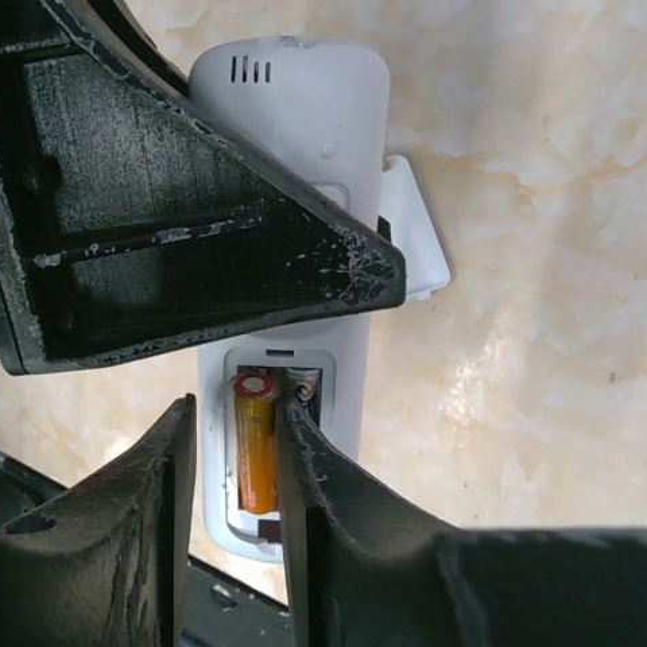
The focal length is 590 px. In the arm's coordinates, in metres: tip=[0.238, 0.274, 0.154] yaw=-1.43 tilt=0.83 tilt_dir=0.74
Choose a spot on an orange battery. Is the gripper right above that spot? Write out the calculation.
Orange battery: at (252, 383)
Going straight down, the gripper lands at: (236, 407)
Gap right in the image ≈ 0.004 m
Gap up in the image ≈ 0.007 m
Image right, in the arm's axes = (cos(yaw), sin(yaw)) = (cos(-1.43), sin(-1.43)) = (0.140, -0.990)
Image up, in the arm's axes = (-sin(yaw), cos(yaw)) = (0.990, 0.140)
Move = gap right × image right + gap up × image up = 0.004 × (0.140, -0.990) + 0.007 × (0.990, 0.140) = (0.007, -0.003) m
New position = tip + move = (0.238, 0.274) + (0.007, -0.003) = (0.245, 0.271) m
Length of the move = √(0.007² + (-0.003)²) = 0.008 m
Lined up (within 0.02 m)? 0.008 < 0.02, so yes
